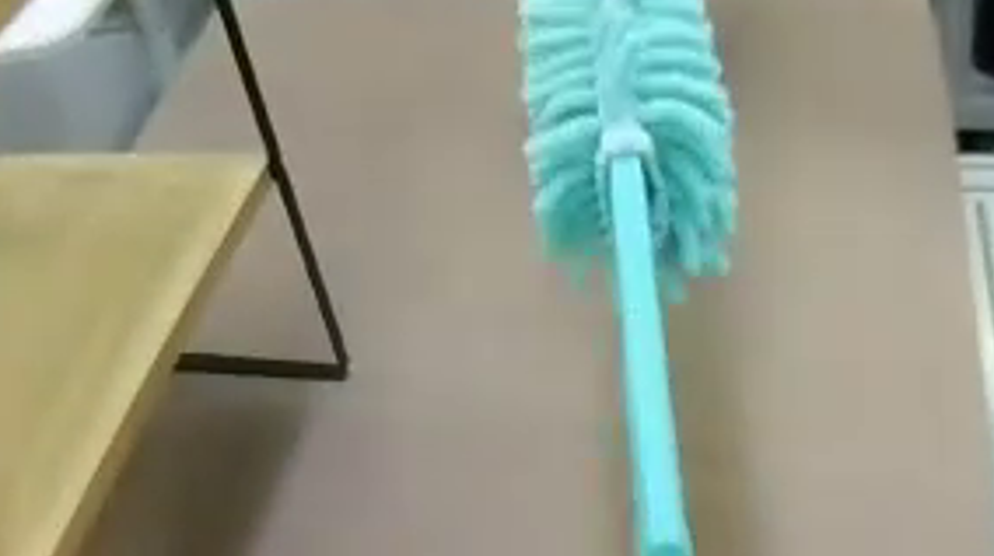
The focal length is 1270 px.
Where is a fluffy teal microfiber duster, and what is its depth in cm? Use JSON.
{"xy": [631, 155], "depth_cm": 36.9}
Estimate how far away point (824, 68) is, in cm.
86.4
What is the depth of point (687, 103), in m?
0.374
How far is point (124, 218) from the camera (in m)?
0.613
